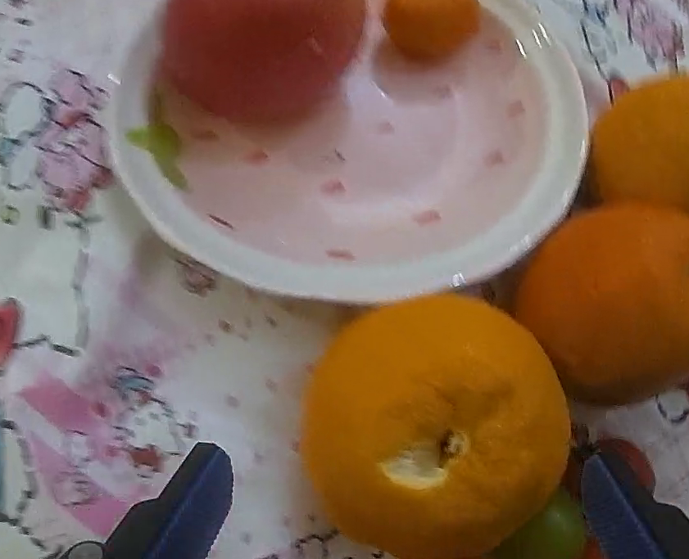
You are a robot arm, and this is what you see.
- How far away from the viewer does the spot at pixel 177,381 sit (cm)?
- 16.9 cm
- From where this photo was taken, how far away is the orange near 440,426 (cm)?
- 11.8 cm
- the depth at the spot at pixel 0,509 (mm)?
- 143 mm
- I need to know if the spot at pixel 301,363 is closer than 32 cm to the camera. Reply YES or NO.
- YES
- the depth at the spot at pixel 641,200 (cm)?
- 16.3 cm
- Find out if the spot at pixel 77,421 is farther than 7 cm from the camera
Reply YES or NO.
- YES
